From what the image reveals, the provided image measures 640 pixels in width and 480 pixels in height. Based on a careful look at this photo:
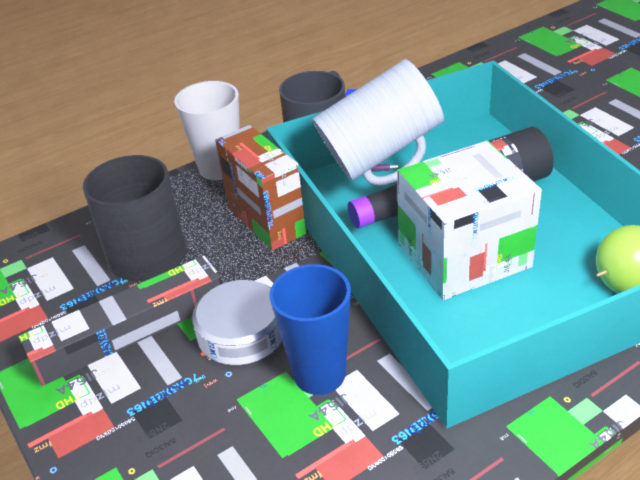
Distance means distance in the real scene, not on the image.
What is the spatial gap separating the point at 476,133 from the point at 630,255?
1.062ft

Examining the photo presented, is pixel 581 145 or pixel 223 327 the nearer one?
pixel 223 327

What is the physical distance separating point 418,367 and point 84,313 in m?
0.316

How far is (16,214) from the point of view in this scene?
253.3 centimetres

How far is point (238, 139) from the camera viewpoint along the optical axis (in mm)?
879

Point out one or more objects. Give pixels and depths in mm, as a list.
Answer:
- can (236,323): 758 mm
- cup (208,122): 925 mm
- mug (139,224): 816 mm

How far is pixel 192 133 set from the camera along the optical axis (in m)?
0.943

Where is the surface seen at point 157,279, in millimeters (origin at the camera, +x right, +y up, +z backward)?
(-158, -38, -809)

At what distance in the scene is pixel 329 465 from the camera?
2.214 ft

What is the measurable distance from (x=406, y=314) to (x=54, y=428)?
32.2 centimetres

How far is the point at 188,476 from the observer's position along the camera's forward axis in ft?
2.226

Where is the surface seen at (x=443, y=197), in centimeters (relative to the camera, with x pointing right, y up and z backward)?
(11.4, 3.9, -76.1)

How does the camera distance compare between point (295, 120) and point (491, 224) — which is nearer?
point (491, 224)

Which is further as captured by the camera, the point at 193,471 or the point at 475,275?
the point at 475,275

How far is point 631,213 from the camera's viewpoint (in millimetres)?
842

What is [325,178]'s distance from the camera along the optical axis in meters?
0.969

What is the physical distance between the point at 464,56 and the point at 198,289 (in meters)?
0.587

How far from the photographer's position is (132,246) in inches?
32.74
